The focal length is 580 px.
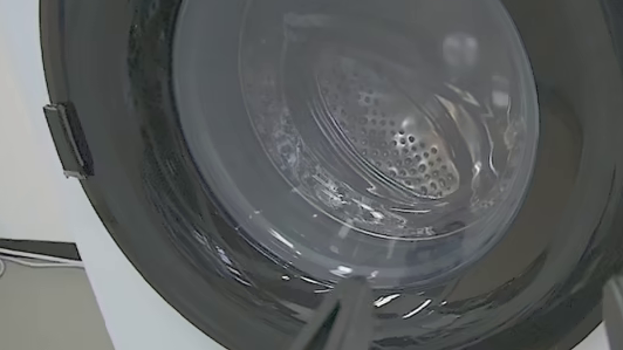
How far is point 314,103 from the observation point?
504 mm

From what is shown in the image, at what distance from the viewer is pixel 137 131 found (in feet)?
1.708

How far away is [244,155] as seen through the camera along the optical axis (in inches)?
21.11

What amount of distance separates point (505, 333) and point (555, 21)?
0.747 feet

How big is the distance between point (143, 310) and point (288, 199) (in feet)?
0.627

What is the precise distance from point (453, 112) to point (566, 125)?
11.5 cm

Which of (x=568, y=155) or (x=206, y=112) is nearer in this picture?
(x=568, y=155)

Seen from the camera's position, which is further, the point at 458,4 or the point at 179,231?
the point at 179,231

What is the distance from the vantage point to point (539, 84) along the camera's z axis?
13.53 inches

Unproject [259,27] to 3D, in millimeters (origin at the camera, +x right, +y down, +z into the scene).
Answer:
(-38, -116, 482)

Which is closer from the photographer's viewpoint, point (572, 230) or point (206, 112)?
point (572, 230)

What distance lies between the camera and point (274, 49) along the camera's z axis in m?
0.491

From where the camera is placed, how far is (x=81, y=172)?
53.3 centimetres

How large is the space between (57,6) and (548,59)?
1.155ft

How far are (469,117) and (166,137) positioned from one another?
25.1 cm

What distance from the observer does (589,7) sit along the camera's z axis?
311 millimetres

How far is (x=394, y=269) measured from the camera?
0.475 m

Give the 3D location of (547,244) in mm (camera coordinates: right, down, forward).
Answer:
(160, 48, 370)

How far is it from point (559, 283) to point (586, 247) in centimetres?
3.5

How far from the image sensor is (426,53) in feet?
1.423

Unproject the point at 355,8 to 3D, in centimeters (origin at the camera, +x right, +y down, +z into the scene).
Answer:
(3.3, -12.5, 44.1)
